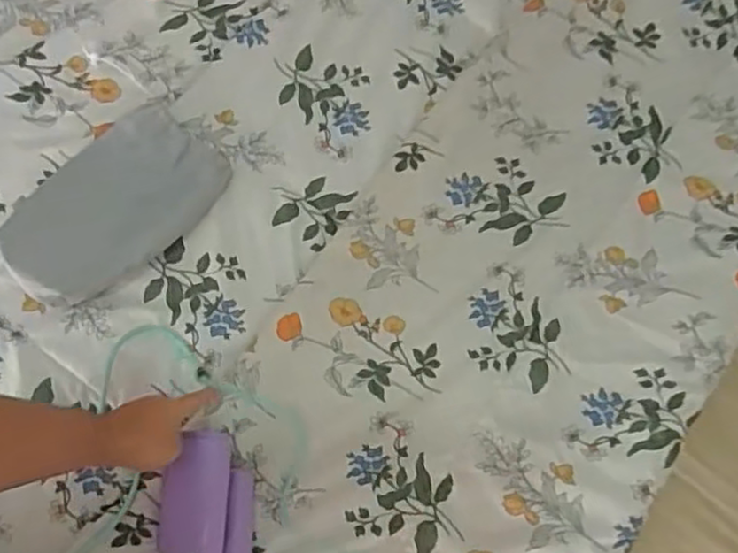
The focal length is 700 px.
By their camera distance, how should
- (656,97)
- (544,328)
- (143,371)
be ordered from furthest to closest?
(656,97), (544,328), (143,371)

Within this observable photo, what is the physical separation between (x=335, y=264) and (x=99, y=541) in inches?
16.99

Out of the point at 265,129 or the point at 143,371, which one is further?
the point at 265,129

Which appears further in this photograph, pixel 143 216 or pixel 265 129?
pixel 265 129

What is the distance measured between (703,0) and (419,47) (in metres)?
0.415

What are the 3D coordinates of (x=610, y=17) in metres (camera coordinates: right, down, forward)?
(0.332, -0.366, 1.058)

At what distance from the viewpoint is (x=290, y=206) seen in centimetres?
92.5

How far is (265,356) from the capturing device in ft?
2.745

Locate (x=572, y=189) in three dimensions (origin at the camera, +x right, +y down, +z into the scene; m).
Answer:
(0.262, -0.114, 0.982)

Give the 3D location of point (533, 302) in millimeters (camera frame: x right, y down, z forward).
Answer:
(201, 33, 924)

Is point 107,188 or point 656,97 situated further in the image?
point 656,97

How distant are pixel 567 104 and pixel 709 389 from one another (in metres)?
0.411

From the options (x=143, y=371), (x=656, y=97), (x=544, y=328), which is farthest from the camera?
(x=656, y=97)

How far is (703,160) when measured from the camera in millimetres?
1026

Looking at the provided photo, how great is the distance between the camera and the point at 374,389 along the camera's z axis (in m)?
0.852

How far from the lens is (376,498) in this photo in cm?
81.2

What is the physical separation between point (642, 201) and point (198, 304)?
0.606 metres

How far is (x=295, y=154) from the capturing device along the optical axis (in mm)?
949

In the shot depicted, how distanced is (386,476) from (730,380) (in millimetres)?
476

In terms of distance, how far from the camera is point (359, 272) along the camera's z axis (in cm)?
89.8

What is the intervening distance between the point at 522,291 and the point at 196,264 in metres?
0.415

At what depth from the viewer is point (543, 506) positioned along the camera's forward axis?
33.08 inches

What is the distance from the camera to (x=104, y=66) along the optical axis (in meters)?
0.929
